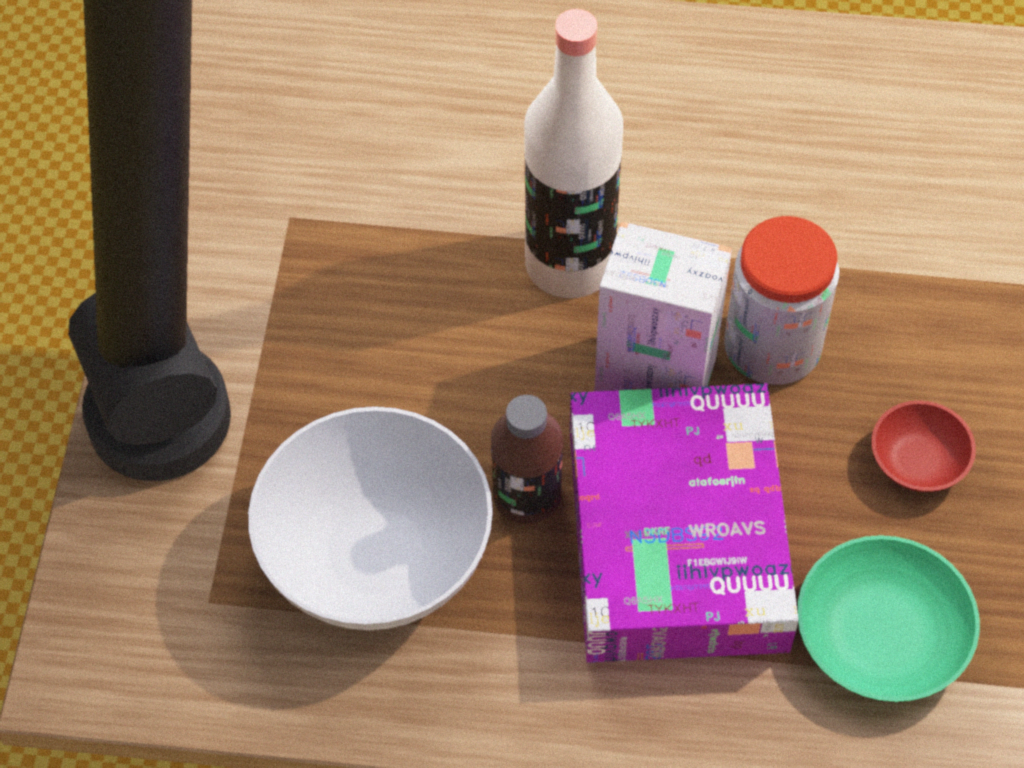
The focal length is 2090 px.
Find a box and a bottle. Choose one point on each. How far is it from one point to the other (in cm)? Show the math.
Box: at (659, 311), depth ≈ 156.9 cm
Bottle: at (572, 168), depth ≈ 159.2 cm
Offset in the image plane ≈ 12.7 cm
Depth offset = 159.2 - 156.9 = 2.3 cm
Distance = √(offset in the image plane² + depth offset²) = √(12.7² + 2.3²) = 12.9 cm
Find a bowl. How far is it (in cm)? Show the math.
Location: (923, 446)
Edges: (887, 410), (958, 480)
Size in the image = √((958 - 887)² + (480 - 410)²) = 100 px
Actual size ≈ 7.8 cm
Distance = focal length · actual size / size in the image = 2090 · 7.8 / 100 = 163.0 cm
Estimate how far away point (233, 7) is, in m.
1.914
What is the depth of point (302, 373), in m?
1.711
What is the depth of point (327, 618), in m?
1.524
